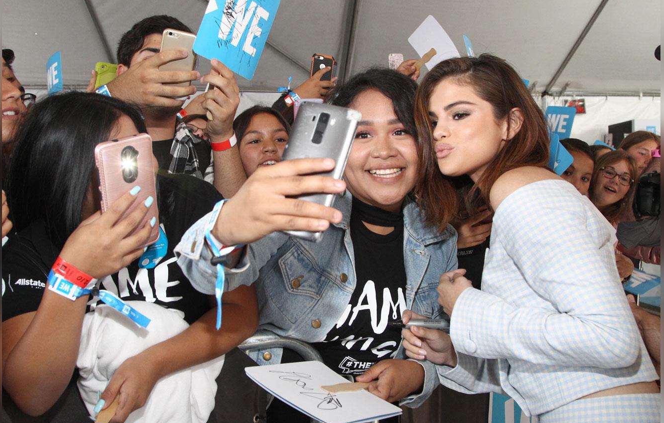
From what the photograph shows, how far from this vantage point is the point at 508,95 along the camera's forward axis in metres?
1.38

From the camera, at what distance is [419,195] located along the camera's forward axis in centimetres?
157

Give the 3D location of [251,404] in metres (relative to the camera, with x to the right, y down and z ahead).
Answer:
(-0.19, 0.45, 1.24)

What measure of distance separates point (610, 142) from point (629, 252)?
11.4ft

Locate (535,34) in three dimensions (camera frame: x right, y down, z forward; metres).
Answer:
(1.81, -1.58, 4.74)

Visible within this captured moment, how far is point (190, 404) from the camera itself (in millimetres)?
1158

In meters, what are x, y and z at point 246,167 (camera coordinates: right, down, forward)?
(-0.35, -0.18, 2.16)

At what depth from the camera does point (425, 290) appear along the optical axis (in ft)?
5.12

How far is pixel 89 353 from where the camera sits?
1.10 meters

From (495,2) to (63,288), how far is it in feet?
14.3

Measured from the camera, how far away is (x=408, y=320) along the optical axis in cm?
136

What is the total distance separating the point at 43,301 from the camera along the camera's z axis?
1020 millimetres

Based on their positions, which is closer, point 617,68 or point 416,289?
point 416,289

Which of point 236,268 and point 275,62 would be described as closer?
point 236,268

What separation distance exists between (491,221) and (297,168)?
1.10 metres

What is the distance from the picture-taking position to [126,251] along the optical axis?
1045 mm

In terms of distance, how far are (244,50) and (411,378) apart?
1.02 m

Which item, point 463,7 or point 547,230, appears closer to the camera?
point 547,230

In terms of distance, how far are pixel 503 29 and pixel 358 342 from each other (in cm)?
406

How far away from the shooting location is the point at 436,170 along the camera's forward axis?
150 centimetres

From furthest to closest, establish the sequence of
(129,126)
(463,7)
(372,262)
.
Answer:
1. (463,7)
2. (372,262)
3. (129,126)

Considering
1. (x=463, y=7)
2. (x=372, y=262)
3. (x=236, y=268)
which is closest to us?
(x=236, y=268)

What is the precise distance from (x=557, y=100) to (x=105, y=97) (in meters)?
5.06
